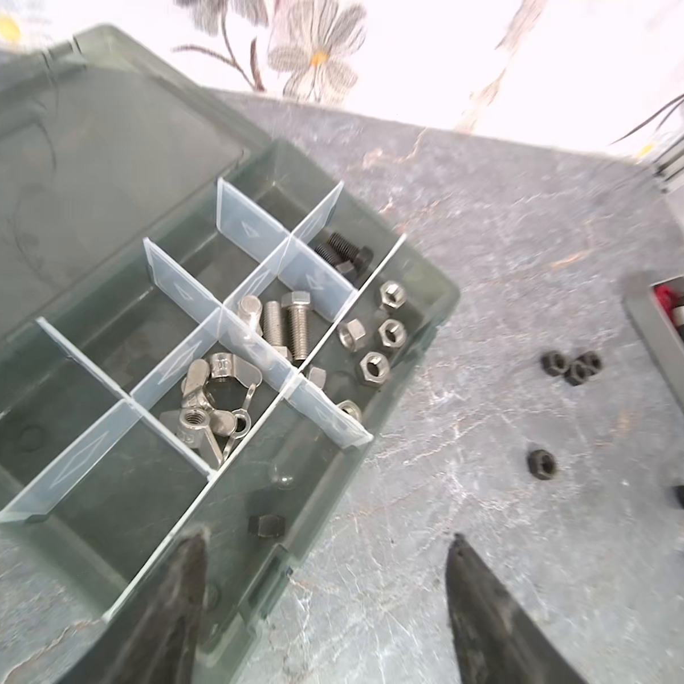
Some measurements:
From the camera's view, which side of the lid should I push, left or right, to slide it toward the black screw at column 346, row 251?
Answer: left
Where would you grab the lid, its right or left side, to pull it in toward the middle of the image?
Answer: right
